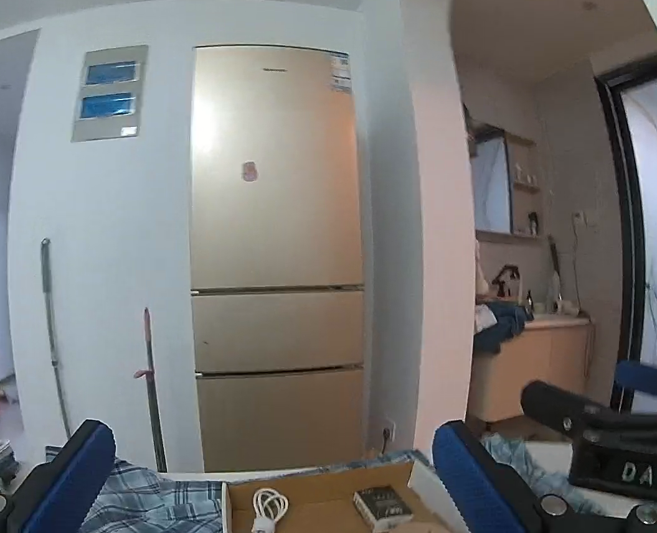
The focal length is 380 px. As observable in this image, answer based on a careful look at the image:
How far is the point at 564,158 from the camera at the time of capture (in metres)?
1.918

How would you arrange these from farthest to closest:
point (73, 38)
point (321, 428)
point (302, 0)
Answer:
point (302, 0), point (73, 38), point (321, 428)

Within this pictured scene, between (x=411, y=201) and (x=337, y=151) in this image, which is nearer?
(x=337, y=151)

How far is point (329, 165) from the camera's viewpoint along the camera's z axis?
1168 millimetres

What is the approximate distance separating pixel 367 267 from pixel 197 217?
0.904 m

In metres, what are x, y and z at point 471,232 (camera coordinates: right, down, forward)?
(0.549, -0.137, 1.392)

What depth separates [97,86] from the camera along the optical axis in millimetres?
1410

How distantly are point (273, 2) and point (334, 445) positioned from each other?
2073mm

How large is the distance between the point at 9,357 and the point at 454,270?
3.656 m

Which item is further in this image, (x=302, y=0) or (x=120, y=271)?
(x=302, y=0)

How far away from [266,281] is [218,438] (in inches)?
19.90

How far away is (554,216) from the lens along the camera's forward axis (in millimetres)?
2017

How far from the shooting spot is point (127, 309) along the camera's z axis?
4.733ft

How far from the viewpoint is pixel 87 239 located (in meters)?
1.401

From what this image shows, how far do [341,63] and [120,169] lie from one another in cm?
101.2

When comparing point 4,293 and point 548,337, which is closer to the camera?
point 548,337

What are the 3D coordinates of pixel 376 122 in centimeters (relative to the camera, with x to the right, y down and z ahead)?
(23.5, -66.9, 168.1)

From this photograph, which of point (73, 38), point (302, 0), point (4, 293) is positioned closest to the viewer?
point (73, 38)

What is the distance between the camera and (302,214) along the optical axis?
1139mm

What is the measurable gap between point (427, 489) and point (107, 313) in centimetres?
147.5

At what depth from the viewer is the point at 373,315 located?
68.74 inches

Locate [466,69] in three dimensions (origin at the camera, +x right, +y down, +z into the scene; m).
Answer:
(0.834, -1.161, 1.936)

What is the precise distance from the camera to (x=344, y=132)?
1.187 m
